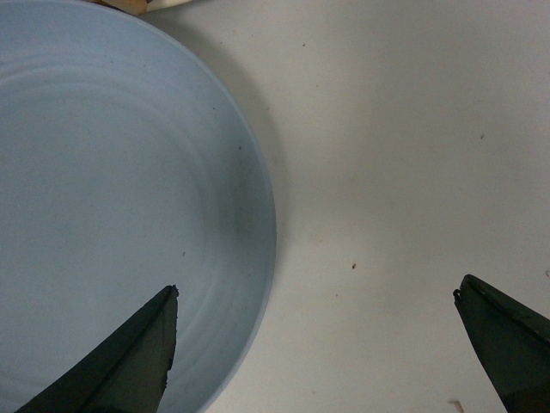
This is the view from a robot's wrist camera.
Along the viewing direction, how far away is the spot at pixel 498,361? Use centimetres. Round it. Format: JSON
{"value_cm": 8}
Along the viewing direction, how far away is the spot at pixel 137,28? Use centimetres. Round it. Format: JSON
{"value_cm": 16}
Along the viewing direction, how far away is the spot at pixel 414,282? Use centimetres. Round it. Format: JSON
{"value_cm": 18}
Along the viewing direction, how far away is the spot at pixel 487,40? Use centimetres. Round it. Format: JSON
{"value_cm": 19}
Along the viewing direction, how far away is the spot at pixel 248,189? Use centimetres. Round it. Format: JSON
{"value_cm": 17}
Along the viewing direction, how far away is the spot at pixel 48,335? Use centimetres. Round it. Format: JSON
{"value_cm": 18}
